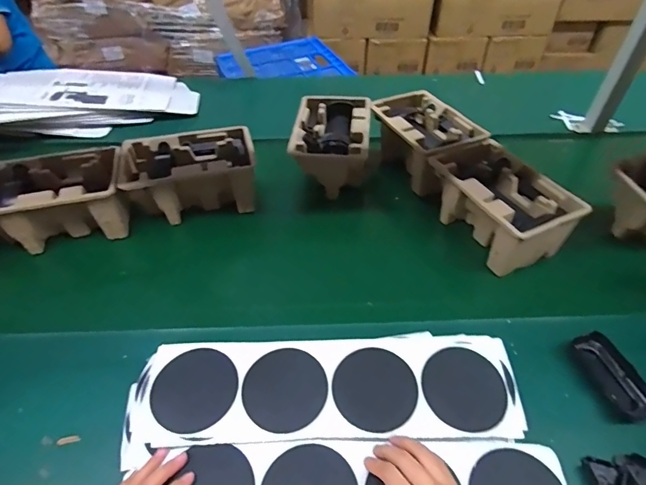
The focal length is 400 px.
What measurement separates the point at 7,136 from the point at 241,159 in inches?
24.53

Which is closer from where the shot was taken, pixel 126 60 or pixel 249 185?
pixel 249 185

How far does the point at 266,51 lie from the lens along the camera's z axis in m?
1.578

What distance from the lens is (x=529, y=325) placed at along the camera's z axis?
0.571 m

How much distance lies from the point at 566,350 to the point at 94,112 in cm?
107.3

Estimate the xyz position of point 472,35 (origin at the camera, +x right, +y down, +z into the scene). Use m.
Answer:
(0.653, -0.908, 1.770)

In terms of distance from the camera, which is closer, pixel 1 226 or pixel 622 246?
pixel 1 226

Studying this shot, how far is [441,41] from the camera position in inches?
70.43

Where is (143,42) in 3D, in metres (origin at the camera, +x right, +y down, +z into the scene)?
(-0.809, -0.901, 1.821)

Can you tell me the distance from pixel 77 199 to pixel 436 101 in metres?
0.704

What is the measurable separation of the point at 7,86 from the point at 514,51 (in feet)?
6.293

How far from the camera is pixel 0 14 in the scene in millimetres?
1218

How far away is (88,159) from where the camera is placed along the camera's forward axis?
0.714 meters

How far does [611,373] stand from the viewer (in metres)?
0.520

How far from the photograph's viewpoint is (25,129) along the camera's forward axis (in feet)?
3.050

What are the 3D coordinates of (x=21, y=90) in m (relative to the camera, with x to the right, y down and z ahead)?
(-0.760, -0.383, 1.019)

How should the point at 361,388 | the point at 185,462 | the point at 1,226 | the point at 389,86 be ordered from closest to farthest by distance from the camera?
1. the point at 185,462
2. the point at 361,388
3. the point at 1,226
4. the point at 389,86

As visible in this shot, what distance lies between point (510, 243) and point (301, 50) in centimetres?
130.5

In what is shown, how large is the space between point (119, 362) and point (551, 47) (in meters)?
2.575

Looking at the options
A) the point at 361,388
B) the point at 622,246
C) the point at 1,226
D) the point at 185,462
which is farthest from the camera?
the point at 622,246

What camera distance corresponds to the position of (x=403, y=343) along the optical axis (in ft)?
1.641

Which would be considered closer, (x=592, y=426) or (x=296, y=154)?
(x=592, y=426)

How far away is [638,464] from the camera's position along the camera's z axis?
0.457 metres
